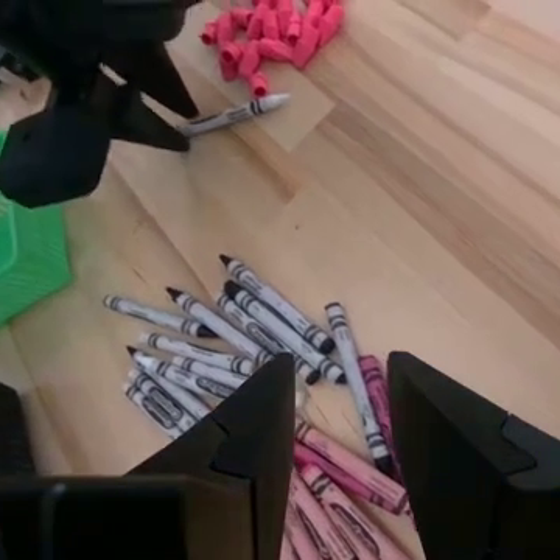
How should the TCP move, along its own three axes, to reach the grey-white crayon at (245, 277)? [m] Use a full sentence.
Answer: The gripper should go 0.041 metres to the left, 0.043 metres down and 0.177 metres forward.
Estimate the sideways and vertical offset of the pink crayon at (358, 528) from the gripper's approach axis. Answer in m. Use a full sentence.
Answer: The gripper should go 0.016 metres to the right and 0.125 metres down.
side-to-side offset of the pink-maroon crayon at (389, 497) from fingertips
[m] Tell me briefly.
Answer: Close to 0.029 metres to the right.
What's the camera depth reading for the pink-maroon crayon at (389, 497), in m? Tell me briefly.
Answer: That's 0.217 metres.
